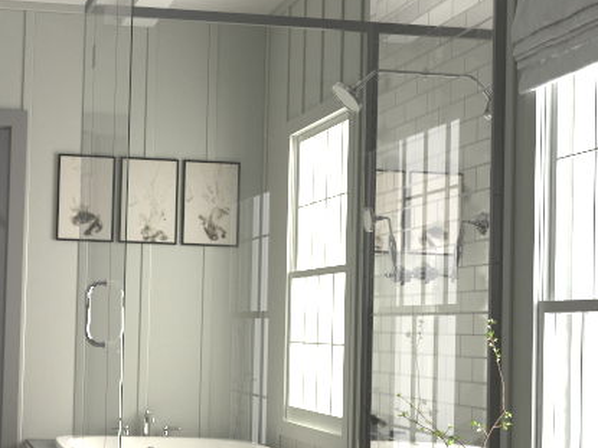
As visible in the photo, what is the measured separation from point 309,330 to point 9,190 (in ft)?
10.00

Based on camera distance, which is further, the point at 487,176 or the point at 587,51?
the point at 487,176

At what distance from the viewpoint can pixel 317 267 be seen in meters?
4.02

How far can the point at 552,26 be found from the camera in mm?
3800

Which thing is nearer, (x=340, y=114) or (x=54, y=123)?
(x=340, y=114)

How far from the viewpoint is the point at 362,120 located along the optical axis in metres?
4.10

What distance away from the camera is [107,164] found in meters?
4.31

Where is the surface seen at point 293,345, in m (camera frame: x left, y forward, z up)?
(0.02, 3.99, -0.38)

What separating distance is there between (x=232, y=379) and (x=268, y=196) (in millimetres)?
579

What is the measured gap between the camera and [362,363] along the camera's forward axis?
13.3ft

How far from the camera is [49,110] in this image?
263 inches

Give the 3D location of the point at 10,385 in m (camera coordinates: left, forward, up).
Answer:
(1.50, 6.50, -0.84)

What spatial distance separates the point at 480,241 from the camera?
4.19 meters

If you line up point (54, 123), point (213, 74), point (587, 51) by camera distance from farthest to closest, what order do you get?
1. point (54, 123)
2. point (213, 74)
3. point (587, 51)

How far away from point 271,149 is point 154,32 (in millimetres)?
511

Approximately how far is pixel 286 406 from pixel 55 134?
125 inches

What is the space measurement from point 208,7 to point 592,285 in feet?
4.62

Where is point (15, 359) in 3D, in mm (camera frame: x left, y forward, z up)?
(1477, 6512, -707)

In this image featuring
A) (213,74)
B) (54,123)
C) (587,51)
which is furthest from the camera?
(54,123)

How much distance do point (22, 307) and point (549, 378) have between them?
11.4 ft

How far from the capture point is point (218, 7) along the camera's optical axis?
13.1 ft

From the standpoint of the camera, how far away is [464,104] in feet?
13.8
